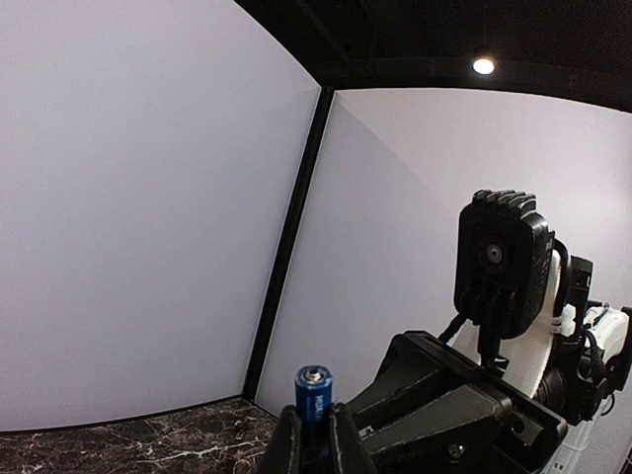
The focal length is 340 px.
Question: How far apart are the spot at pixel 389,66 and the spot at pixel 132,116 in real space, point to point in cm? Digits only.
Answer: 266.4

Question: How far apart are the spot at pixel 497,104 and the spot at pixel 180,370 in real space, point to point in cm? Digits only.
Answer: 99.5

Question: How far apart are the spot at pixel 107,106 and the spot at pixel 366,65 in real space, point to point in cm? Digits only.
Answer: 277.4

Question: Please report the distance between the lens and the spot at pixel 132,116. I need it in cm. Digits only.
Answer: 52.3

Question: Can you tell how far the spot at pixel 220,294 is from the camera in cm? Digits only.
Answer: 79.4

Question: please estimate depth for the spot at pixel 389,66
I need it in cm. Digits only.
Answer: 262.9

